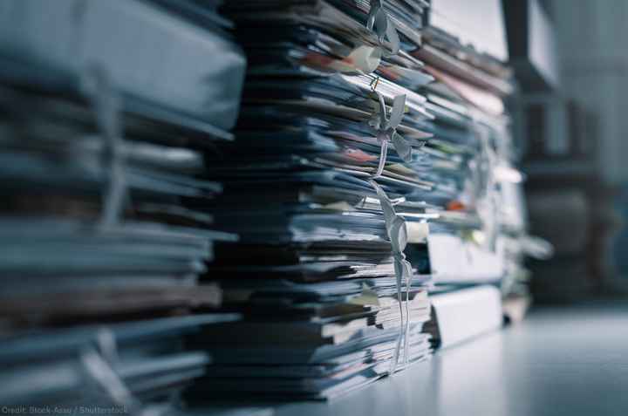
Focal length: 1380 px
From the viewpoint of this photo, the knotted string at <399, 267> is 1.504 m away.
